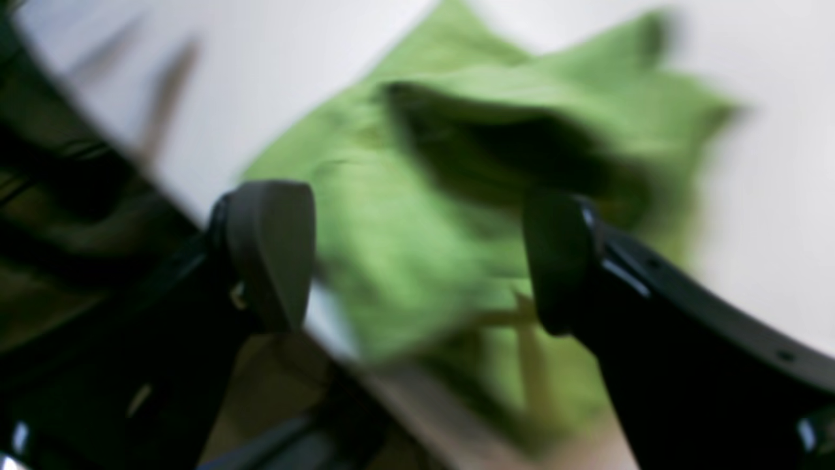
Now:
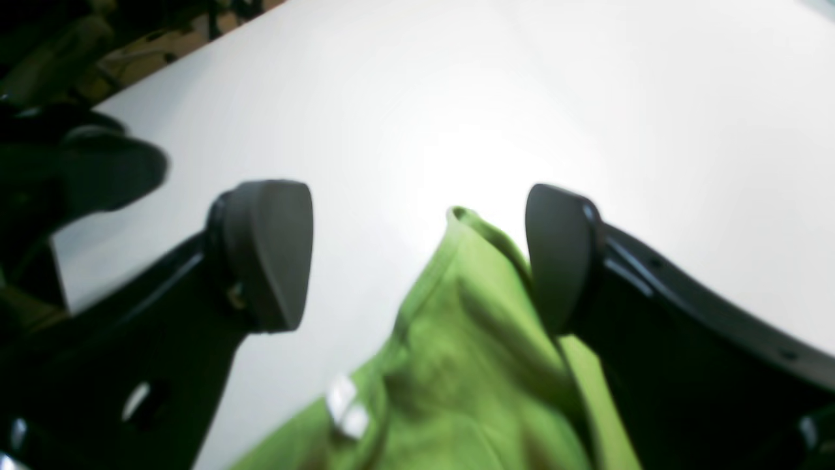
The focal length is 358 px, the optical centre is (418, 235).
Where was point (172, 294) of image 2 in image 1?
on the gripper
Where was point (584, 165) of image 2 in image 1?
out of view
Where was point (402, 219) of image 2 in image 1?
out of view
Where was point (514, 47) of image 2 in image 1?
out of view
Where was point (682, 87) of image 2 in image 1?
out of view
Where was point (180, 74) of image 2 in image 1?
out of view
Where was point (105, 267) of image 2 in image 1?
[119, 25]
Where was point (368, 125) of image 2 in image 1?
out of view
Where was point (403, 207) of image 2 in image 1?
out of view
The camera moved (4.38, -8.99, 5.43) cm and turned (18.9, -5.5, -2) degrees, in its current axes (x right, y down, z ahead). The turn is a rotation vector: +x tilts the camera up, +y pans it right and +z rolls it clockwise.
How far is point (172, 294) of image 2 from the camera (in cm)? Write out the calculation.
Same point in image 1: it moves with the camera, so can't triangulate
Estimated depth: about 6.1 cm
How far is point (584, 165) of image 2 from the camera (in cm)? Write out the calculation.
Same point in image 1: out of view, so can't triangulate
Estimated depth: about 24.1 cm
